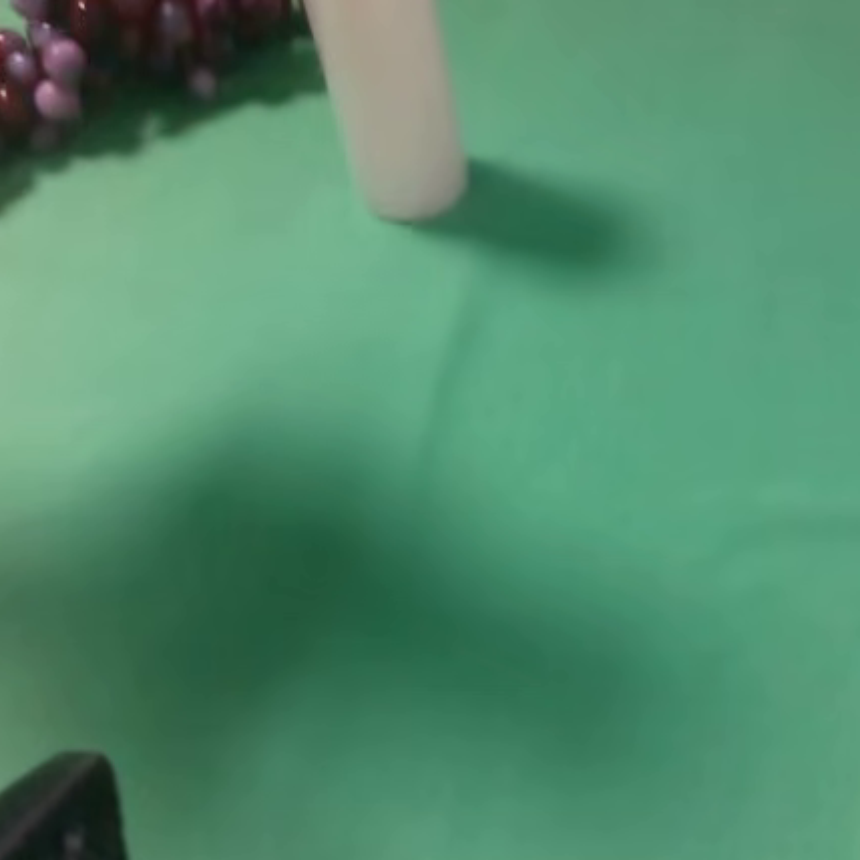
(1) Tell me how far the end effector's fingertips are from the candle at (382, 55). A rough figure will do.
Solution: 0.39 m
